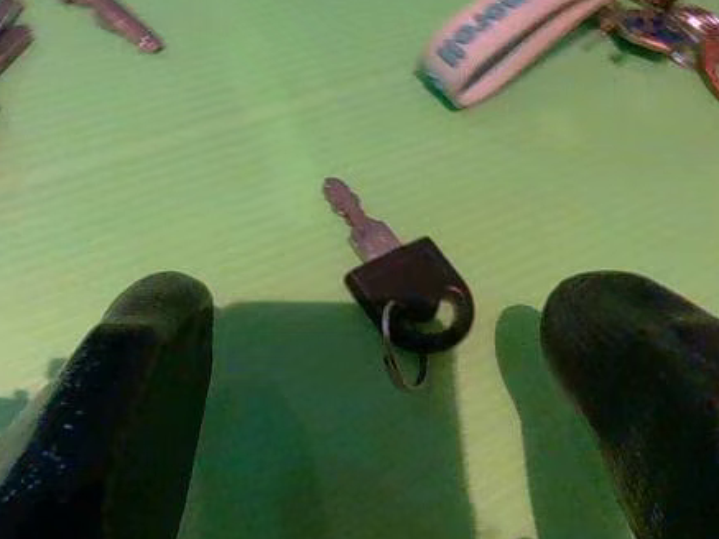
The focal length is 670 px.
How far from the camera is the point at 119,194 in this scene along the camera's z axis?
13.1 cm

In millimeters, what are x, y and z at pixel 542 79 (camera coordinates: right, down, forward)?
(45, -47, 164)

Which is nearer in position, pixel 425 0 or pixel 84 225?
pixel 84 225

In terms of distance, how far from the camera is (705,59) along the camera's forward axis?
0.17 meters

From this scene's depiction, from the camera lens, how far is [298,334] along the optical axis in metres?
0.12

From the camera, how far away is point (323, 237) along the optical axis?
5.26 inches

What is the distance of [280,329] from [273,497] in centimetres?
3.0

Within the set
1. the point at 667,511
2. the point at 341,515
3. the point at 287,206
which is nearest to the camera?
the point at 667,511

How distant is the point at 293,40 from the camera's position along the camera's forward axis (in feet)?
0.52

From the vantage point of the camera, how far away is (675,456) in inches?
2.88

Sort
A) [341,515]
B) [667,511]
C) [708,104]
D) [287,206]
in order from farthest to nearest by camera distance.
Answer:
[708,104] → [287,206] → [341,515] → [667,511]

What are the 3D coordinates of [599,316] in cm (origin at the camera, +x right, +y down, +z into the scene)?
(3.1, 0.6, 8.8)

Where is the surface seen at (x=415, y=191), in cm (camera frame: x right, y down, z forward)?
(1.2, -1.7, 14.2)

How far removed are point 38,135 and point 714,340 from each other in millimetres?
127

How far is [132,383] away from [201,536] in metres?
0.05

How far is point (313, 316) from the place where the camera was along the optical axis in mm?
125

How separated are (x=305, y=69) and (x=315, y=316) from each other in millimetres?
63

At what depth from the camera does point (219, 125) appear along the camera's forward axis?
14.3 cm

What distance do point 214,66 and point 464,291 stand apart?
0.253 ft

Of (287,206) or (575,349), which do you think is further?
(287,206)

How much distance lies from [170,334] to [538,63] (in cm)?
12.5

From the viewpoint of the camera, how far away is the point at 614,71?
169mm
